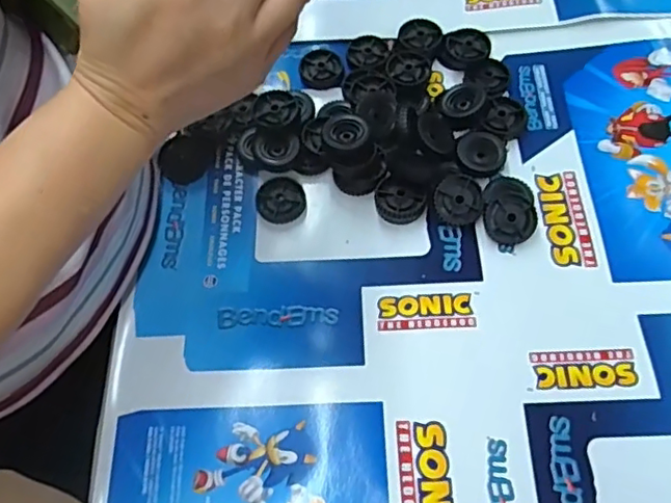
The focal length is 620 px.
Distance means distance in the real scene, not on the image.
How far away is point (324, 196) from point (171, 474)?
265mm

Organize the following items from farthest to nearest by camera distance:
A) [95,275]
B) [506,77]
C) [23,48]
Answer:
[506,77], [95,275], [23,48]

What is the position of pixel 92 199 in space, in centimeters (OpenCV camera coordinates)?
(-11.6, -2.5, 29.6)

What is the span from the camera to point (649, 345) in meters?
0.485

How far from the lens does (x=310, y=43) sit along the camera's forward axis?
0.644 m

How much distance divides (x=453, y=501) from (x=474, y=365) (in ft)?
0.336

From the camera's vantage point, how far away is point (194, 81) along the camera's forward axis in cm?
29.9

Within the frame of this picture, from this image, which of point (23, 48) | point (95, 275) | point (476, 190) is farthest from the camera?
point (476, 190)

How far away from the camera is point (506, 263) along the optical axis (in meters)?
0.526

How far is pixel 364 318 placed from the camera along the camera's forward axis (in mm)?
510

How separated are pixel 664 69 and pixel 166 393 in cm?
54.6

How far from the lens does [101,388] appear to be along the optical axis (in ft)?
1.660

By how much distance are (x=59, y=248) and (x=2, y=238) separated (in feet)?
0.085

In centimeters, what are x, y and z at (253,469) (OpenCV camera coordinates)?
(-6.1, 16.2, 46.1)

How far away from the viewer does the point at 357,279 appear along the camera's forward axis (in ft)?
1.723

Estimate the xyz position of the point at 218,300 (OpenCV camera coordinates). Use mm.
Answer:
(-99, 42, 523)

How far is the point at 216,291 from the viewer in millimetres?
528

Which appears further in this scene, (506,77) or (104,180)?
(506,77)

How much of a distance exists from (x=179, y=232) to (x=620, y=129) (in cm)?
42.0

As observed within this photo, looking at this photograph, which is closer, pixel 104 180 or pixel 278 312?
pixel 104 180

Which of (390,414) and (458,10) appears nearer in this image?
(390,414)

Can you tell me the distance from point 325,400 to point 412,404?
0.222ft

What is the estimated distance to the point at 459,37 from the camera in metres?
0.614
